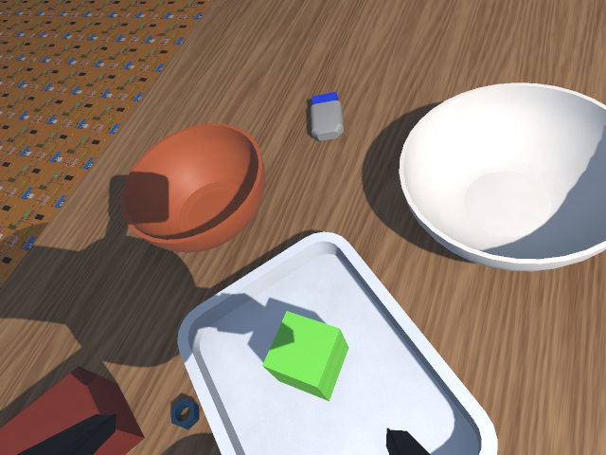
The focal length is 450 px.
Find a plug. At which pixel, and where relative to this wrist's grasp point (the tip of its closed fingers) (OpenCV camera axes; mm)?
(326, 117), offset (38, -164, 260)

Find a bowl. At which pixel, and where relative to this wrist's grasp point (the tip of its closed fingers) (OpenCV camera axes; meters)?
(510, 175), offset (0.174, -0.104, 0.195)

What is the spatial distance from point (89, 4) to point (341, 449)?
2.331 m

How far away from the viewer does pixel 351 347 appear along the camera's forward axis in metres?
0.299

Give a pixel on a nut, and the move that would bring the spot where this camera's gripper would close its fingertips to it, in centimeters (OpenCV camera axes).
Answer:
(178, 412), offset (-6.6, 5.9, 15.6)

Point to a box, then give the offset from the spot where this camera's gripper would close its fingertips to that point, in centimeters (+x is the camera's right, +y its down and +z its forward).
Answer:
(71,409), offset (-12.4, 4.6, 12.9)

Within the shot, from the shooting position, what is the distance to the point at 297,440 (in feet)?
0.907

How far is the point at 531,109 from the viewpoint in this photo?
335mm

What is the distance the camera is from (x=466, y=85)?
406mm

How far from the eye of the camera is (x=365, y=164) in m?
0.384

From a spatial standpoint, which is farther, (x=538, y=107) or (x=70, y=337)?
(x=70, y=337)

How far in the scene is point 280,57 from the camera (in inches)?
19.36

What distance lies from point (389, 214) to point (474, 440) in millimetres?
165

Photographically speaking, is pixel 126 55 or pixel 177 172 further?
pixel 126 55

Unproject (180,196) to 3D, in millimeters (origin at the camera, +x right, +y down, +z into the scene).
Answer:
(-109, -27, 401)

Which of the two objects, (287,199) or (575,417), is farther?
(287,199)

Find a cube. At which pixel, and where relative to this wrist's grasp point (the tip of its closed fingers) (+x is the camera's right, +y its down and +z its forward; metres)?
[307, 354], offset (0.019, 0.010, 0.121)

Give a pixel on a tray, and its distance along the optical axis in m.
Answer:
[367, 379], 0.286 m

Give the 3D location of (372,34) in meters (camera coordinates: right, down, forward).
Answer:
(0.073, -0.203, 0.476)

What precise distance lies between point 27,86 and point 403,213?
1922mm

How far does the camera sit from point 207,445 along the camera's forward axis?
290 mm

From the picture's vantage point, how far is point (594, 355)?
0.266 meters

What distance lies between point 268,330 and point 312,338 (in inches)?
2.29
